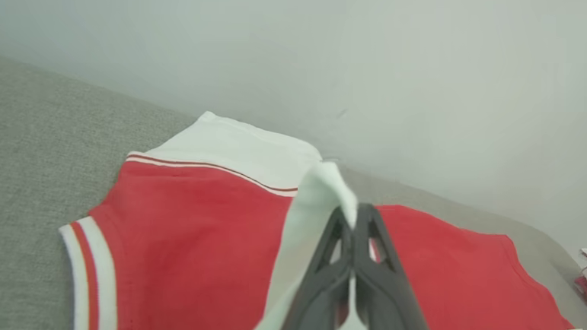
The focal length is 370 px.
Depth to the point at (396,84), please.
Roughly 52.5 centimetres from the viewpoint.
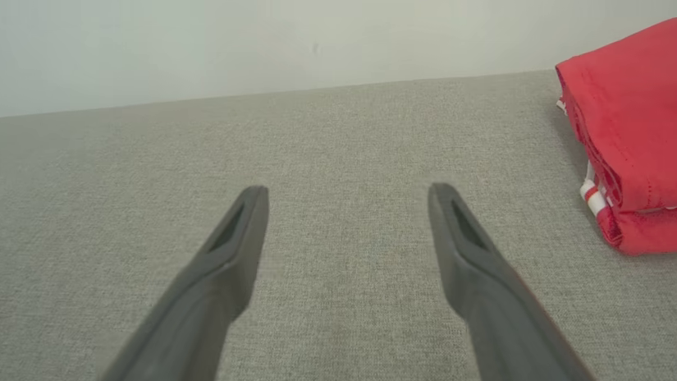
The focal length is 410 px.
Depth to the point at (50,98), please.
Roughly 68.9 centimetres from the viewpoint.
